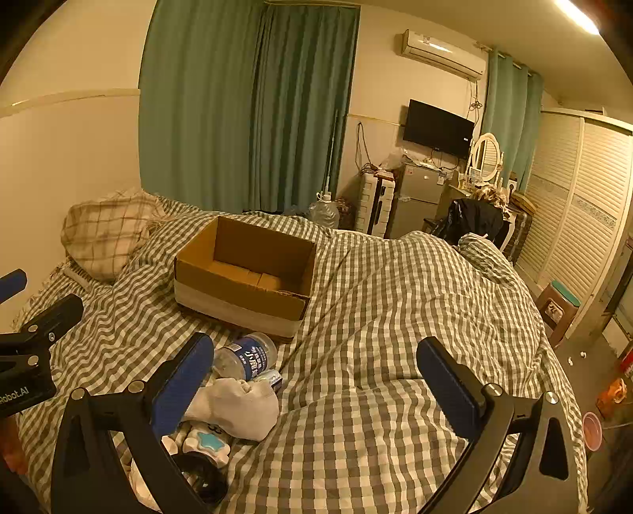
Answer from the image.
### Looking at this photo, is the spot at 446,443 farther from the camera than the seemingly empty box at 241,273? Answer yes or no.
No

